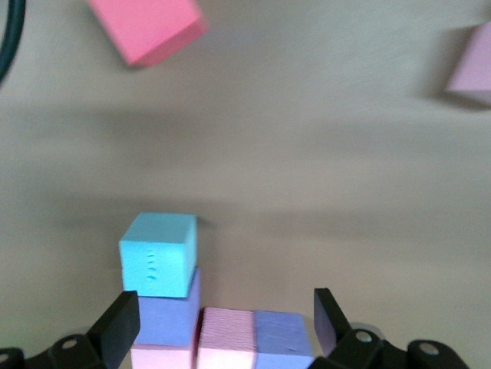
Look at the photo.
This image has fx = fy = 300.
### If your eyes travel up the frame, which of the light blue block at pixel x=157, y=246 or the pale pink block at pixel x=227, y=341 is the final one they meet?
the light blue block

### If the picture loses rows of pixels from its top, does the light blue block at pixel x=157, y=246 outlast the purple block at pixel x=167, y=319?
no

